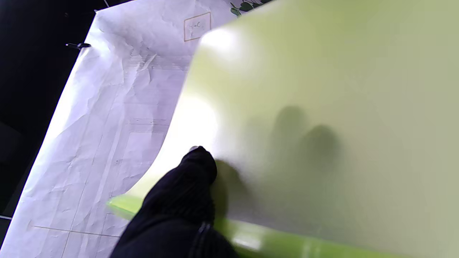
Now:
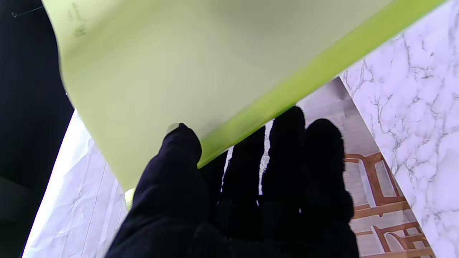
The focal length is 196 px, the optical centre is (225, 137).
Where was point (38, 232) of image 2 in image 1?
[35, 182]
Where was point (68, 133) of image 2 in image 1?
[68, 89]
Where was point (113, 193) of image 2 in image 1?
[110, 158]
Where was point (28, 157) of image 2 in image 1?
[23, 102]
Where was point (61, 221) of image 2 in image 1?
[57, 176]
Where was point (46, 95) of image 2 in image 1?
[43, 38]
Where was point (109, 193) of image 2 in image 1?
[106, 157]
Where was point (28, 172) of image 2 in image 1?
[22, 117]
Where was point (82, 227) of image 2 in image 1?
[78, 185]
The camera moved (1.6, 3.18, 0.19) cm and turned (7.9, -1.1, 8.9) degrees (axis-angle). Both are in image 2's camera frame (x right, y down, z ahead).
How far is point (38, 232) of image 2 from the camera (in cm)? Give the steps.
Same point in image 1: (35, 182)
Lens distortion: small
Without the rotation = (35, 182) rotated by (-7.9, 1.1, -8.9) degrees = (44, 241)
Disparity in y = 241 - 232 = 9 px, too small to triangulate
Depth by eye ≈ 62.8 cm
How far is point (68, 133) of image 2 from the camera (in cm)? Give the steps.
Same point in image 1: (68, 89)
Lens distortion: small
Without the rotation = (68, 89) rotated by (-7.9, 1.1, -8.9) degrees = (73, 141)
Disparity in y = 141 - 133 = 8 px, too small to triangulate
Depth by eye ≈ 81.6 cm
